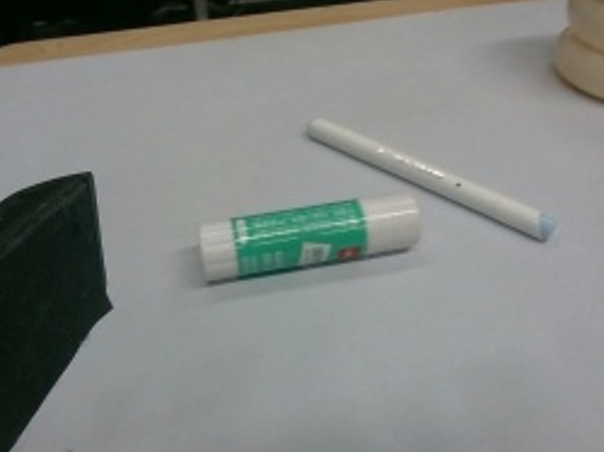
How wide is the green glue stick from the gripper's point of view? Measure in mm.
25 millimetres.
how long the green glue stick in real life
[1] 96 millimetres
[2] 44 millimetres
[1] 96 millimetres
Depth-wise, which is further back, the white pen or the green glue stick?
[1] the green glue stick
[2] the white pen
[2] the white pen
